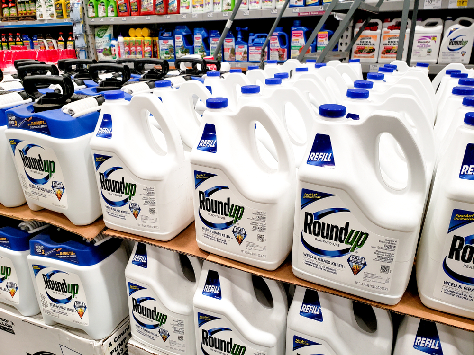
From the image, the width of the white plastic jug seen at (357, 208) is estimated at 8 inches.
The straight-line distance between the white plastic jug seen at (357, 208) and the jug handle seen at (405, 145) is 5 inches.
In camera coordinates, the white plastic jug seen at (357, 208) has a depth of 28 inches.
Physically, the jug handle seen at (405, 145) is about 6 inches in length.
